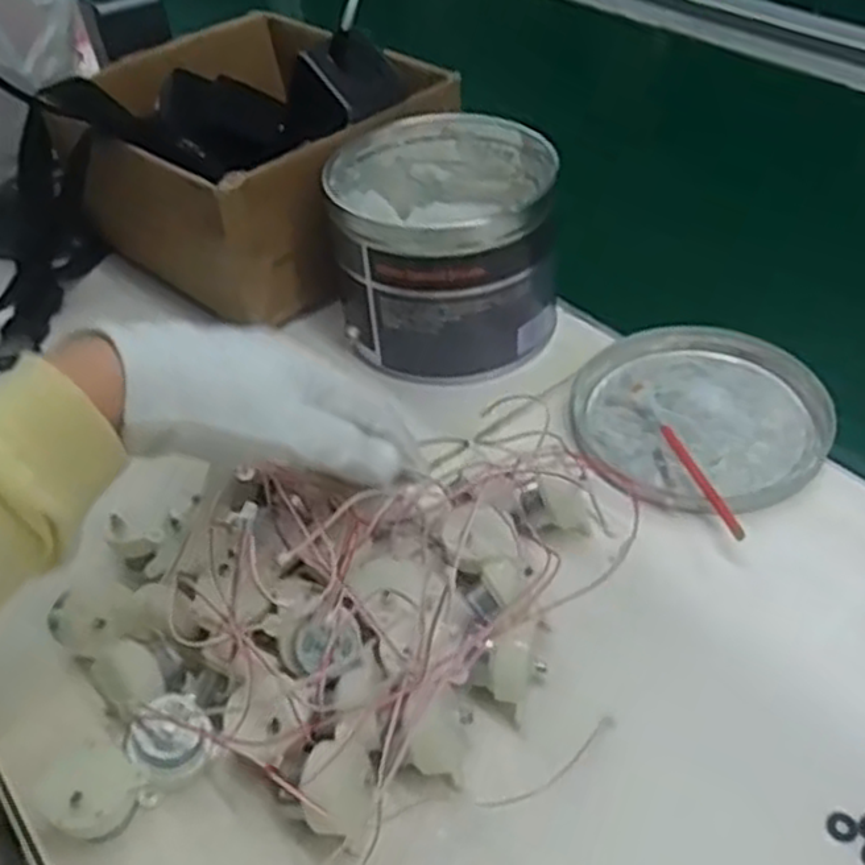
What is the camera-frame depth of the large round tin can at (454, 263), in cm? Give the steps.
Edges: (439, 113), (439, 380)
True span across the view ≈ 15.6 cm
Apparent span = 380 − 113 = 267 px
Focal length ≈ 930 px
Depth = focal length × true span / apparent span = 930 × 15.6 / 267 = 54.3 cm
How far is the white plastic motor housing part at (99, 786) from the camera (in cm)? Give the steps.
Edges: (36, 792), (145, 791)
True span across the view ≈ 4.0 cm
Apparent span = √((145 − 36)² + (792 − 791)²) = 109 px
Depth = focal length × true span / apparent span = 930 × 4.0 / 109 = 34.1 cm
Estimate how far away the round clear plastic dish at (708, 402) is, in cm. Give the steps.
Edges: (570, 419), (836, 419)
True span across the view ≈ 14.2 cm
Apparent span = 836 − 570 = 266 px
Depth = focal length × true span / apparent span = 930 × 14.2 / 266 = 49.6 cm
